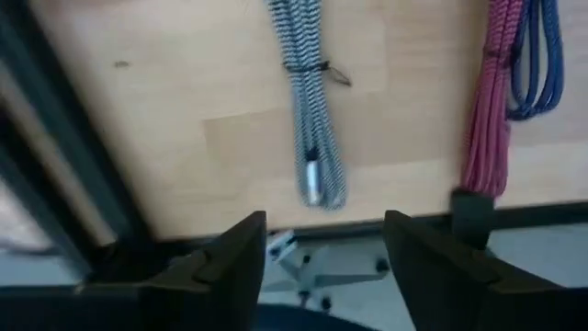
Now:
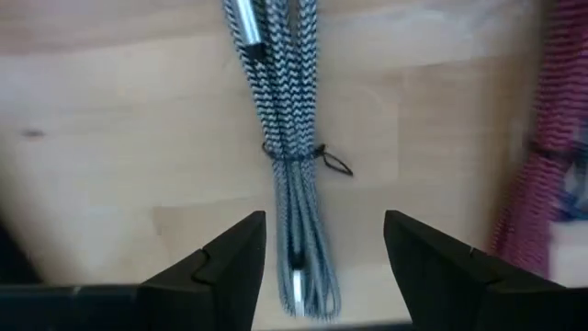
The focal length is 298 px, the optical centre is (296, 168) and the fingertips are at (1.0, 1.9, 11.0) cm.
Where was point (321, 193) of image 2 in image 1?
[329, 101]
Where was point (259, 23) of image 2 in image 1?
out of view
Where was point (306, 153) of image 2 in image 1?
[314, 64]
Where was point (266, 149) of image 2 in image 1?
[285, 65]
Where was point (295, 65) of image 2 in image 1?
out of view
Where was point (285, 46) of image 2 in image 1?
out of view
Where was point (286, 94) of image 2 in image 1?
[298, 17]
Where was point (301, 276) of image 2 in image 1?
[315, 166]
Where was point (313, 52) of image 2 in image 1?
out of view
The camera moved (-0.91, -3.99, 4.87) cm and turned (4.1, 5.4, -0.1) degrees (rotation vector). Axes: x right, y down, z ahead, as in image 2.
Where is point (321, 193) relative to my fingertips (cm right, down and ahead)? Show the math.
Match in image 1: (329, 101)
Lens distortion: small
With the camera's turn undone = (329, 101) rotated by (-4.1, -5.4, 0.1) degrees = (301, 123)
Shift in y = 123 - 193 = -70 px
Pixels from centre = 123 - 168 = -45 px
Depth = (focal length * move down - pixels from centre * move ahead) / shift = (298 * (-3.99) - (-45) * 4.87) / (-70) = (-1189.02 - (-219.15)) / (-70) = -969.87 / (-70) = 13.9 cm
Right of the camera = (x - centre x) * depth / focal length = (321 - 296) * 13.9 / 298 = 1.2 cm
Down from the camera = (y - centre y) * depth / focal length = (193 - 168) * 13.9 / 298 = 1.2 cm
From the fingertips = (right, down, depth) - fingertips = (1.2, 1.2, 13.9) - (1.0, 1.9, 11.0) = (0.2, -0.7, 2.9) cm
Between the fingers? no
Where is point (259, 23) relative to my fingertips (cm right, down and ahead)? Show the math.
Match in image 1: out of view, so can't triangulate
Estimated depth: about 10.5 cm
Right of the camera = (x - centre x) * depth / focal length = (259 - 296) * 10.5 / 298 = -1.3 cm
Down from the camera = (y - centre y) * depth / focal length = (23 - 168) * 10.5 / 298 = -5.1 cm
From the fingertips = (right, down, depth) - fingertips = (-1.3, -5.1, 10.5) - (1.0, 1.9, 11.0) = (-2.3, -7.0, -0.5) cm
Between the fingers? no
